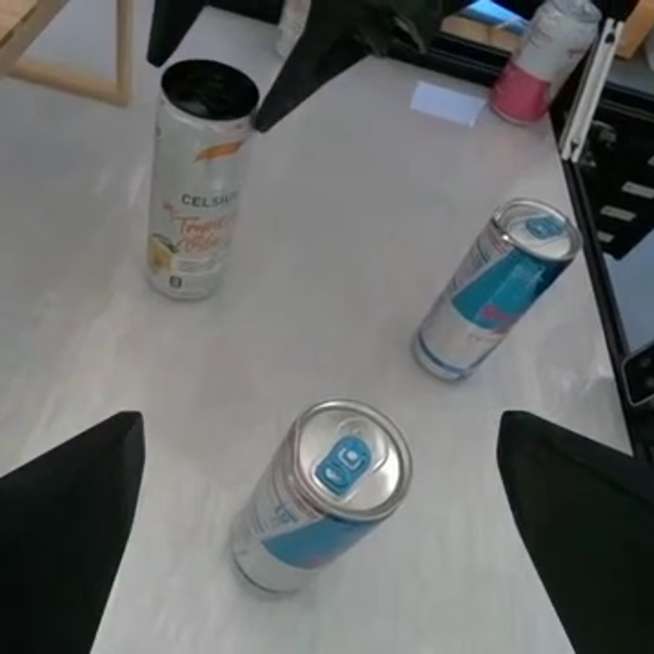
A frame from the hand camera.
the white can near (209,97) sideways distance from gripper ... left by 1.5 inches
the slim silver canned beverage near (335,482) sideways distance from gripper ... right by 0.7 inches
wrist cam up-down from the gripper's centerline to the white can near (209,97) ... up by 2.6 inches
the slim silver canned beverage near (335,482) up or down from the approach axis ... down
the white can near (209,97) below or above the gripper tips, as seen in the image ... above
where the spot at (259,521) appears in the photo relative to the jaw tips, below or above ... below
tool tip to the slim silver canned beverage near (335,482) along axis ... 3.7 inches
